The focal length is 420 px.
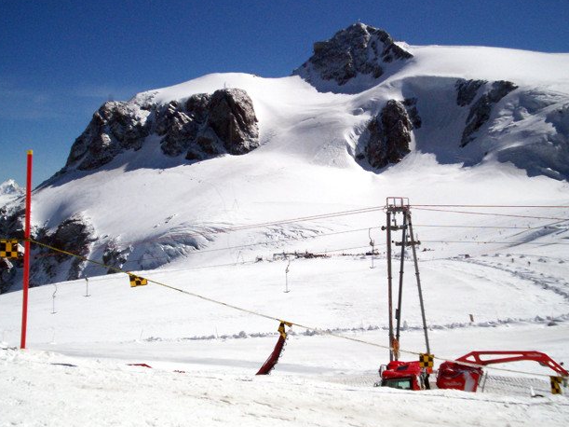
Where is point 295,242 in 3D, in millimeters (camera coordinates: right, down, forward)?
(1344, 3457, 49482)

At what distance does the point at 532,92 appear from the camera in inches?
2876

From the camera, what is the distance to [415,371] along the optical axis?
11153 millimetres

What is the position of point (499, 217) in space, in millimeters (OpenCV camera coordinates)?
(23298, 475, 45060)

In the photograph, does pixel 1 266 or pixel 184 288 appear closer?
pixel 184 288

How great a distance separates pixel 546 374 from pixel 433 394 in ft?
21.8

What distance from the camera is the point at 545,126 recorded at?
64.8m

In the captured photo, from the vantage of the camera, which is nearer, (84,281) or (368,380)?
(368,380)

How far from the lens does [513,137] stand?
67.6 metres

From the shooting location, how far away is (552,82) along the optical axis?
74.5 meters

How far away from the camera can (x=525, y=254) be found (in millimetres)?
32318

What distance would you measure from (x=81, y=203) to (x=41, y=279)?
14.9 m

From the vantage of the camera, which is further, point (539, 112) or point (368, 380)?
point (539, 112)

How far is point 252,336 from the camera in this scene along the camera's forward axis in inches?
826

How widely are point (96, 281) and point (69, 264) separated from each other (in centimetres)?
3316

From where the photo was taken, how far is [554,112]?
65.6m

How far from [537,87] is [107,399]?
86.3 metres

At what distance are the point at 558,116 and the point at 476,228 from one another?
34.6 meters

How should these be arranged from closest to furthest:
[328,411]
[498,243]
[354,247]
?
1. [328,411]
2. [498,243]
3. [354,247]

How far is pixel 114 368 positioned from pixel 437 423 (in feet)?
20.6

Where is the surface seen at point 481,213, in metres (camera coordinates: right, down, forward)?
(22.36, -0.03, 47.20)

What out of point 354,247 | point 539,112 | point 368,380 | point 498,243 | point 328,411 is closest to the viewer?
point 328,411

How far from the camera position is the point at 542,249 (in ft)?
107
